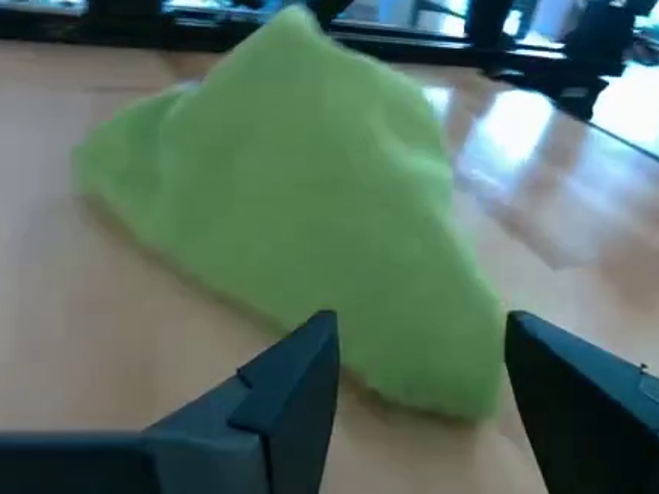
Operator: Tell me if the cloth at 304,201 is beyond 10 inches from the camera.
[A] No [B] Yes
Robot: [A]
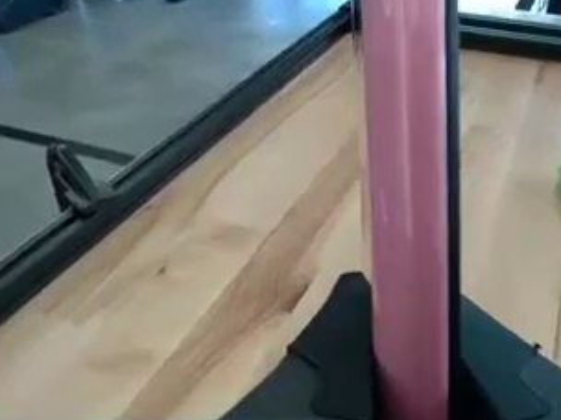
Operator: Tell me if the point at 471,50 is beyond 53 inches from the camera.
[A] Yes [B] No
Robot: [B]
